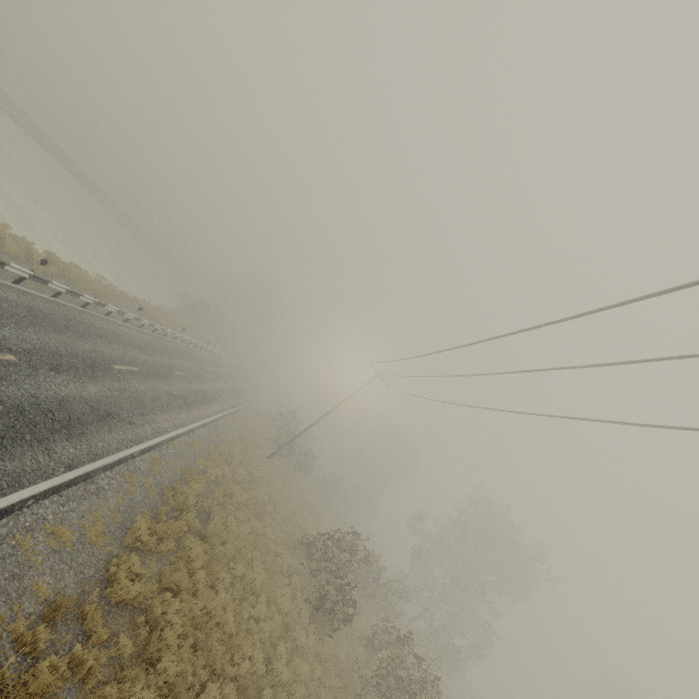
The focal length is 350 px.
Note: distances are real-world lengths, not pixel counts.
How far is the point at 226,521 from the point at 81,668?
8579 millimetres

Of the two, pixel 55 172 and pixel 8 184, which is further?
pixel 55 172

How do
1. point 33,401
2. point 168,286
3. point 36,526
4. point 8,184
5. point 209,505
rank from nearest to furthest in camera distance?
point 36,526 < point 33,401 < point 209,505 < point 8,184 < point 168,286

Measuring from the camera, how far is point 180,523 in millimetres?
11039

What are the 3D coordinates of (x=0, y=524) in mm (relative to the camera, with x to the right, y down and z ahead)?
(-6400, 3215, 6410)

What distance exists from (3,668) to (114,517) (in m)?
4.32

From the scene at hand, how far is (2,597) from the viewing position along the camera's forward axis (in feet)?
18.6

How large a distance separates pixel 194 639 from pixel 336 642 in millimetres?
9650

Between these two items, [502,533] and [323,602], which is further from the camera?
[502,533]

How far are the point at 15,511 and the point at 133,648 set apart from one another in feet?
11.5

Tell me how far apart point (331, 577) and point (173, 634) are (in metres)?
12.5

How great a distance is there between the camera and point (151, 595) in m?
7.82

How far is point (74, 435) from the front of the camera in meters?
9.61

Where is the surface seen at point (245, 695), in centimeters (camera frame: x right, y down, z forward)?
(-258, 855, 865)

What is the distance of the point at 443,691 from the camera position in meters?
26.8

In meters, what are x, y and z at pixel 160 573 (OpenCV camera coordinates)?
(-5.00, 5.93, 9.23)

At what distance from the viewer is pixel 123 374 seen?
49.3ft

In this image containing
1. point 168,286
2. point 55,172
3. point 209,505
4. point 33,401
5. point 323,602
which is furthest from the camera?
point 168,286

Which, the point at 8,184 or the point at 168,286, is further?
the point at 168,286
